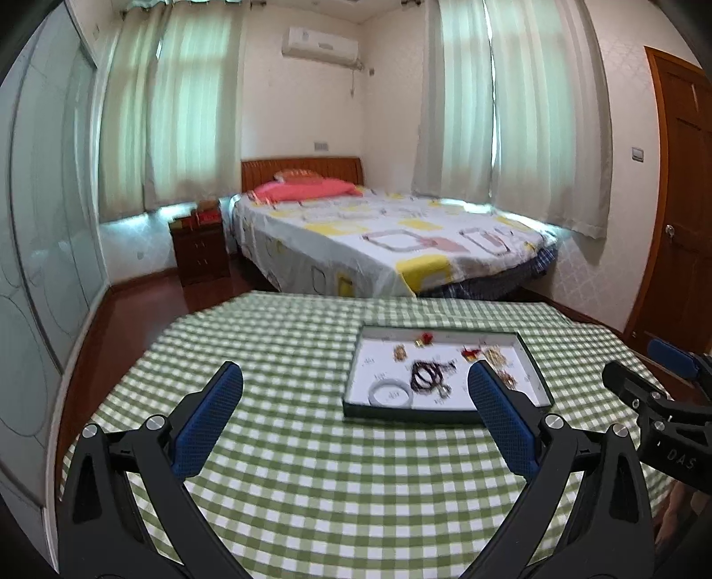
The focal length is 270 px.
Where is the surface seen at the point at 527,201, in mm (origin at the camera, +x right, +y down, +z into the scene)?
(1148, -575, 1511)

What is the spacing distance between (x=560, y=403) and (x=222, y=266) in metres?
2.333

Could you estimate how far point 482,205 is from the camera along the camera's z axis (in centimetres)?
186.9

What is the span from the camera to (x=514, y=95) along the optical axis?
1.320 metres

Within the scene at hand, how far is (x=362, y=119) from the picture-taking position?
275.7cm

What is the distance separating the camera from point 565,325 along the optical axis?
0.563 m

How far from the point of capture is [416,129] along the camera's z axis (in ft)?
7.274

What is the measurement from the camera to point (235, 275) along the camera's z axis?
84.82 inches

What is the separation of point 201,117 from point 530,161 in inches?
103.08

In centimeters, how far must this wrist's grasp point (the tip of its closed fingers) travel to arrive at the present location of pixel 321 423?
27.9

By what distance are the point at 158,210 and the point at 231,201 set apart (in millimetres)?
697

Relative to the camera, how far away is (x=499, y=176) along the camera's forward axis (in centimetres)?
165.0

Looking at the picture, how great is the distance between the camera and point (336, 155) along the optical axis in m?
2.801

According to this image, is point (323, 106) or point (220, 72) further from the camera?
point (323, 106)

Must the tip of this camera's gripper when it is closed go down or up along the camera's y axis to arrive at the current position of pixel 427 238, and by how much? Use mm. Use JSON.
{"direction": "up", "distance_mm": 223}

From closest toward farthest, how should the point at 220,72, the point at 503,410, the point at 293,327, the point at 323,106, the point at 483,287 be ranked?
the point at 503,410 → the point at 293,327 → the point at 483,287 → the point at 220,72 → the point at 323,106

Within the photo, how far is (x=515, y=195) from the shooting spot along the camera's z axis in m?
1.592

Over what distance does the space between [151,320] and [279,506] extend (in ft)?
5.915

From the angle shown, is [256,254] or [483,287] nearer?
[483,287]

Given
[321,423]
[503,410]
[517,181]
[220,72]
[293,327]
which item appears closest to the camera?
[503,410]

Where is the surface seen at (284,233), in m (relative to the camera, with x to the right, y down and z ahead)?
(-0.357, -0.264, 1.300)

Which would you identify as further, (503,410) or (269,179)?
(269,179)

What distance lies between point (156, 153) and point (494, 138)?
2668 millimetres

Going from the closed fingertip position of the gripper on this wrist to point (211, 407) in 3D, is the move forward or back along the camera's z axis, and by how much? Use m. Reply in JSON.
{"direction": "back", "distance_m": 0.051}

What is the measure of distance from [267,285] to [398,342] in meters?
1.640

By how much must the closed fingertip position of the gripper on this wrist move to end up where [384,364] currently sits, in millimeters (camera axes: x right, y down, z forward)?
(50, 104, 344)

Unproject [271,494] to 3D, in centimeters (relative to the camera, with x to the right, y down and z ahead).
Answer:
(-10.1, 24.5, 24.3)
